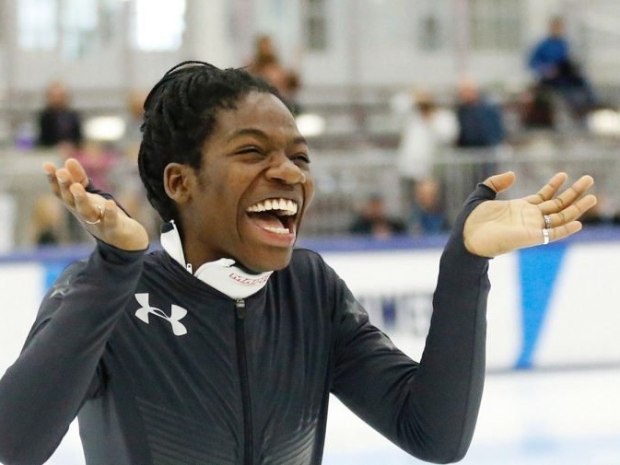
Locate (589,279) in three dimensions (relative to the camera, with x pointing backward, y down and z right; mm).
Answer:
(-18705, 385, 2288)

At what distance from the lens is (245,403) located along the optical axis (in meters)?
4.15

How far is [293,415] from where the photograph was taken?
4.26m

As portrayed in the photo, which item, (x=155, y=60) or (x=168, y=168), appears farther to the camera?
(x=155, y=60)

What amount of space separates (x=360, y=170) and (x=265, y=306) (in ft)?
50.4

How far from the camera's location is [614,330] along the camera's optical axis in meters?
18.7

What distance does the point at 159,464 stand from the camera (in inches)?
161

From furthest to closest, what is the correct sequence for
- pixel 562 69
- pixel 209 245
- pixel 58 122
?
pixel 562 69, pixel 58 122, pixel 209 245

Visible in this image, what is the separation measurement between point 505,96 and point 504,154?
219 inches

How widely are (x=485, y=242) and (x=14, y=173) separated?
15.1 metres

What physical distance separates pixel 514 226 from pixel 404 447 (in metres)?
0.61

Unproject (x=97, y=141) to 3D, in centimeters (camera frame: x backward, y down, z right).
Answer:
(-2158, -86, -202)

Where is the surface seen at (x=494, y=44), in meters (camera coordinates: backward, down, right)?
(-31.25, -2.57, 2.52)

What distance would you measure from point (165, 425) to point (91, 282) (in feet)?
1.93

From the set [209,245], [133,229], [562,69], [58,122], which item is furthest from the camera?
[562,69]

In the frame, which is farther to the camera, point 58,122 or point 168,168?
point 58,122

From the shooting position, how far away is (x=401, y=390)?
14.2 feet

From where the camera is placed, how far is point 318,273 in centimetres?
461

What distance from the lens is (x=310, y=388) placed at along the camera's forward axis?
4352 mm

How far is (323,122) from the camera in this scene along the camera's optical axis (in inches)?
1050

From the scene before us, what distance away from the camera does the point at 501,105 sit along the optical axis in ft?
83.1

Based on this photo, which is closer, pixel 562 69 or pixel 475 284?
pixel 475 284

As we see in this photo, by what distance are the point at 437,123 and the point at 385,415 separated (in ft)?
57.0
